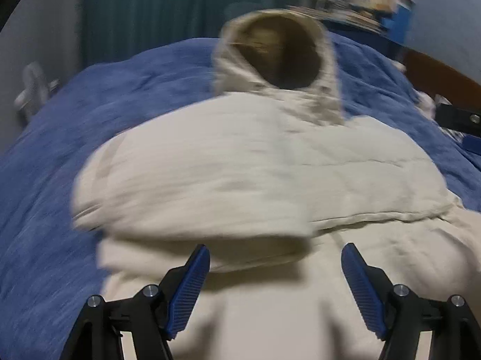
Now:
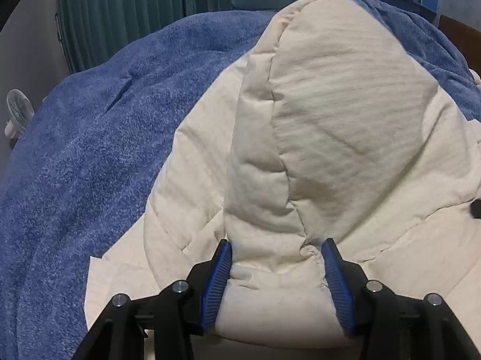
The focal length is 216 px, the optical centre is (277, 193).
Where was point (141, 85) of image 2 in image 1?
[156, 81]
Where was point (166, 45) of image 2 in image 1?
[175, 57]
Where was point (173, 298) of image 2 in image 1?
on the gripper
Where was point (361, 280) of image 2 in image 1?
on the gripper
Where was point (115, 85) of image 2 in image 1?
[136, 78]
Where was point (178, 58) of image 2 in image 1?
[181, 68]
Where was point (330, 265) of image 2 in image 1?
on the gripper
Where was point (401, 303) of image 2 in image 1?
on the gripper
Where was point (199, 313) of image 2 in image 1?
on the gripper
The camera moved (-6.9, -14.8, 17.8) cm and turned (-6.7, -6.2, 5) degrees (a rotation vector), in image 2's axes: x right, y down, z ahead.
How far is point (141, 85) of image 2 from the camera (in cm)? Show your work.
Match in image 1: (156, 81)
Lens distortion: too large to triangulate
Depth ≈ 31.1 cm
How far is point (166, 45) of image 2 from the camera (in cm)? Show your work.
Match in image 1: (175, 57)
Lens distortion: too large to triangulate
Depth ≈ 36.3 cm
